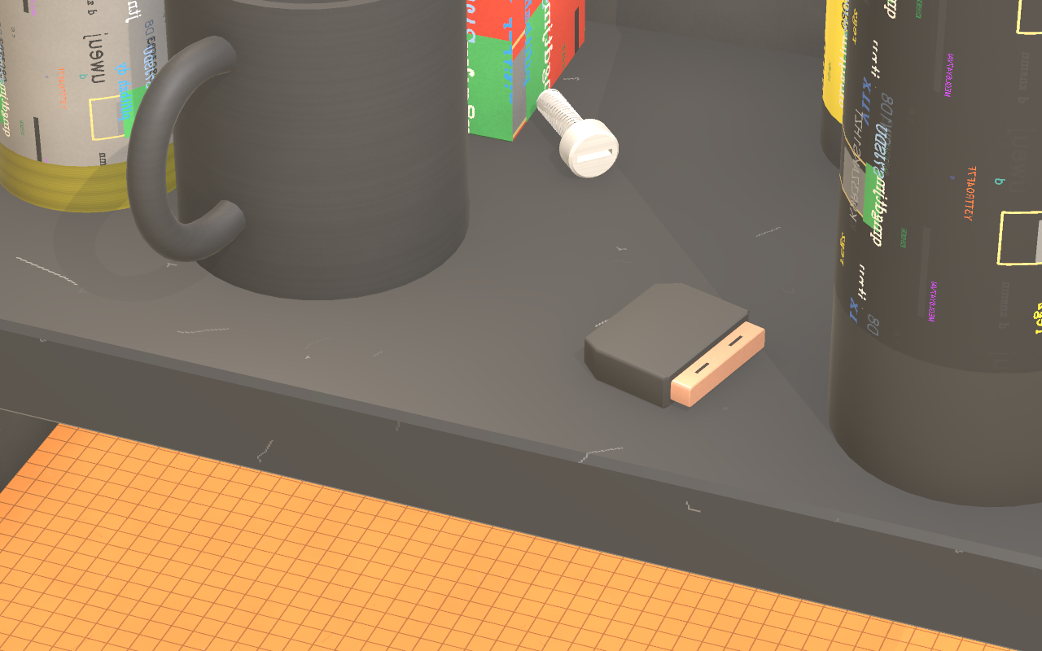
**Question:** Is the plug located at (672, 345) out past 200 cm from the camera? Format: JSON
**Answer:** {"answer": false}

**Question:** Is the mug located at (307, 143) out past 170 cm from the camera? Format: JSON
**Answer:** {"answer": false}

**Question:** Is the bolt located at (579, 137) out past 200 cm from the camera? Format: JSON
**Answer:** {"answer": false}

